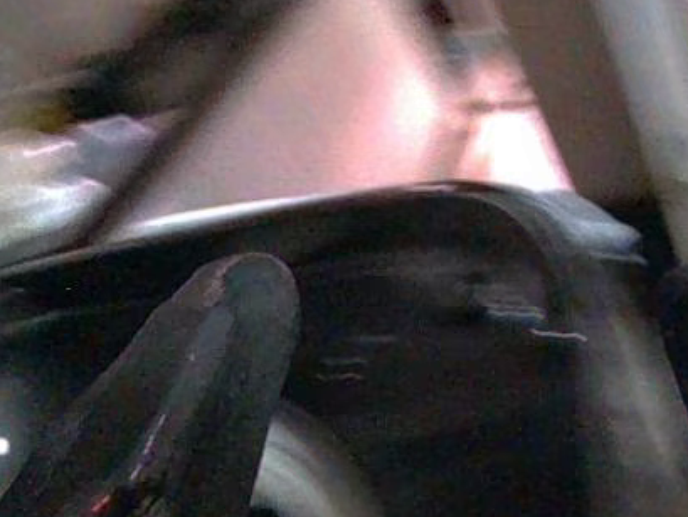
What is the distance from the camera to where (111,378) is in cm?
7.3

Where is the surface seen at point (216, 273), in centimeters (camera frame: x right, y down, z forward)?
(-1.6, 0.2, 8.9)

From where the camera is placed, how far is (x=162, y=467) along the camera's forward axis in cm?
6.4

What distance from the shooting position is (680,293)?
89mm

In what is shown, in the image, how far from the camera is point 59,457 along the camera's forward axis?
6.6 cm

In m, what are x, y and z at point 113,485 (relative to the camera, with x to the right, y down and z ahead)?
(-0.019, 0.019, 0.061)

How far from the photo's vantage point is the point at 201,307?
0.268 feet

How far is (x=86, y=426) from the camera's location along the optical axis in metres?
0.068

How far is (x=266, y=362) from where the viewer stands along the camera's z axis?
0.295 feet

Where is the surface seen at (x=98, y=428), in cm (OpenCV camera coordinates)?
(-2.3, 1.6, 6.7)

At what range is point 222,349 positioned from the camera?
0.077 m

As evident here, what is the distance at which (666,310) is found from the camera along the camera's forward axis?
0.307 ft
